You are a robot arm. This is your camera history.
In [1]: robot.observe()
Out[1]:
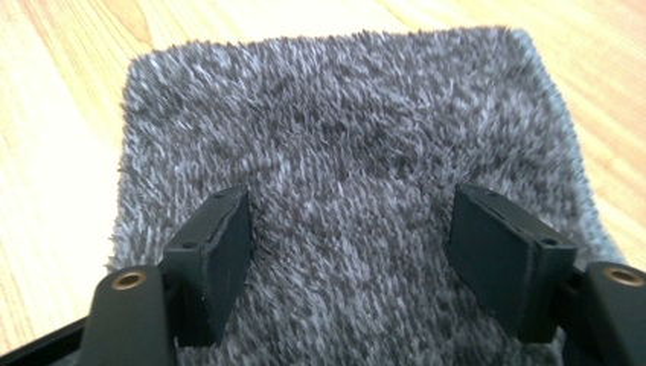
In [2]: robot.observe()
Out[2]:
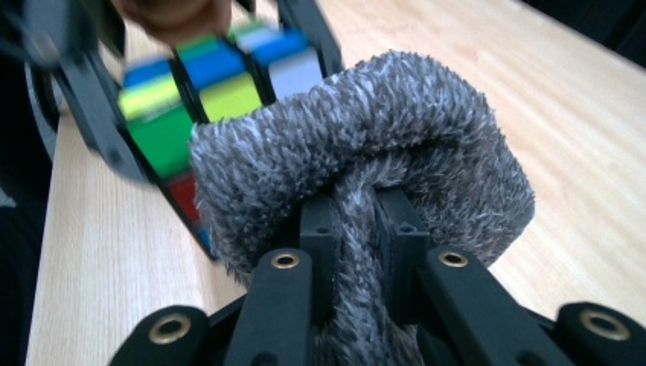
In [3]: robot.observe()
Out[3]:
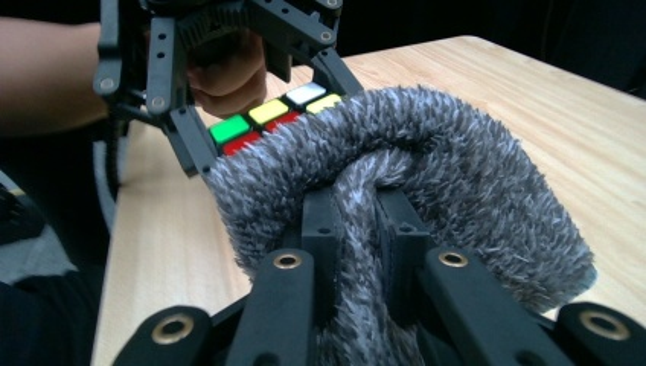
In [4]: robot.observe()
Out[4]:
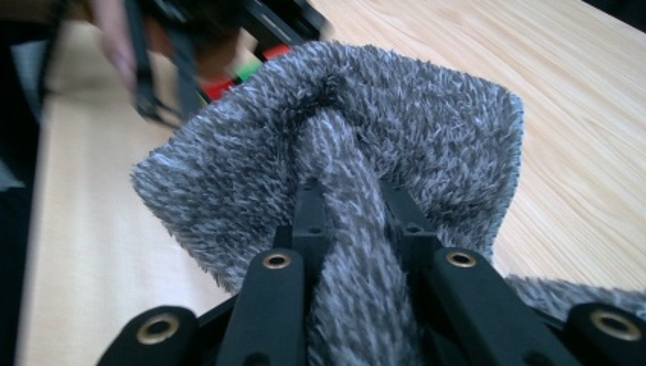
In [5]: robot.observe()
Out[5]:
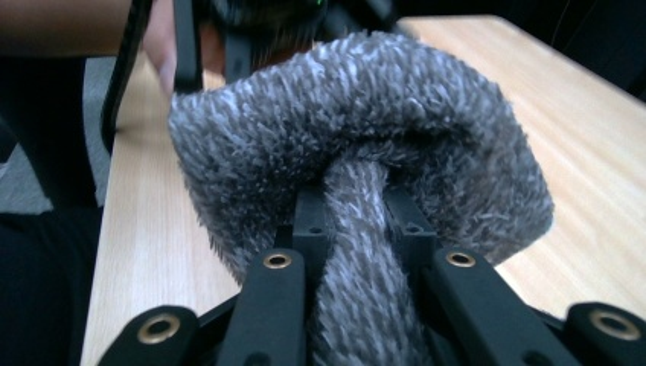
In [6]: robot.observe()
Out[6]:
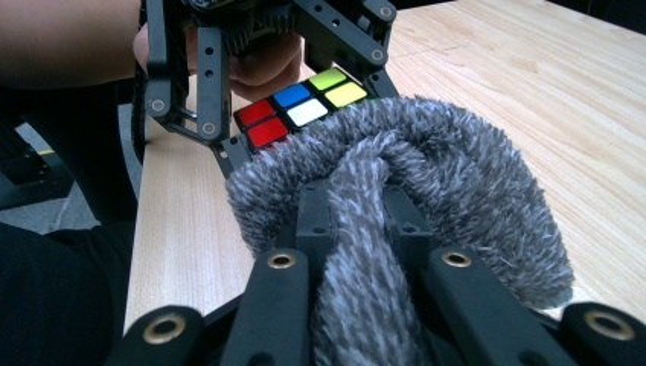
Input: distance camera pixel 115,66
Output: 27.9 centimetres
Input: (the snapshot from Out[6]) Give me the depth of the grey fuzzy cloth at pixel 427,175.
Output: 9.1 centimetres
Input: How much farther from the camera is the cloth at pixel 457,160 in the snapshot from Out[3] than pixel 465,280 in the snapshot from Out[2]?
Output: 2.8 centimetres
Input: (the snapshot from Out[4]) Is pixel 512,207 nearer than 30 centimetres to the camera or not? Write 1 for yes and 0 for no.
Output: 1
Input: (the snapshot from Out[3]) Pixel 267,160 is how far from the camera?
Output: 8.1 centimetres
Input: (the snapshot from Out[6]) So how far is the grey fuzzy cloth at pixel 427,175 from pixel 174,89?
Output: 10.5 centimetres
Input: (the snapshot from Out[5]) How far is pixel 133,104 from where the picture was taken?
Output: 31.3 centimetres
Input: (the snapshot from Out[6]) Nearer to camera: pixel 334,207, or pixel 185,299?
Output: Pixel 334,207
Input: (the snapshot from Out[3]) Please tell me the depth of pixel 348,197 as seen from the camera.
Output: 8.6 centimetres
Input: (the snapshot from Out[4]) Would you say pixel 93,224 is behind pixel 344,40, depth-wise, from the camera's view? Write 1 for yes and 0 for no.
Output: 0
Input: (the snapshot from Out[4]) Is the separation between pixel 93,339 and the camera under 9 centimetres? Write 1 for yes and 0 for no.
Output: 0
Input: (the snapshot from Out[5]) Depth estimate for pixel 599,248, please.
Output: 25.0 centimetres
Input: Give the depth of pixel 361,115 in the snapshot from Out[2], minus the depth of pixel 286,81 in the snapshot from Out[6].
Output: -12.0 centimetres
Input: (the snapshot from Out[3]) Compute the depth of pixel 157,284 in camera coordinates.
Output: 23.5 centimetres
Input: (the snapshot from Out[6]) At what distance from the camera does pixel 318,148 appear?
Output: 8.8 centimetres
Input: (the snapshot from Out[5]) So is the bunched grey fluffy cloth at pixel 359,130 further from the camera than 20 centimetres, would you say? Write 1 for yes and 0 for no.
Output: 0
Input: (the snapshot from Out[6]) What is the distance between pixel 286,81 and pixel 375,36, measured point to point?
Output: 6.4 centimetres
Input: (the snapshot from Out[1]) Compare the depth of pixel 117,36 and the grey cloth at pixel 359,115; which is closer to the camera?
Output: The grey cloth at pixel 359,115
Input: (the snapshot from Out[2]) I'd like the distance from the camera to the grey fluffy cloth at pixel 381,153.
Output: 8.6 centimetres
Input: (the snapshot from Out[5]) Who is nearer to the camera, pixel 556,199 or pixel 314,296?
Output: Pixel 314,296
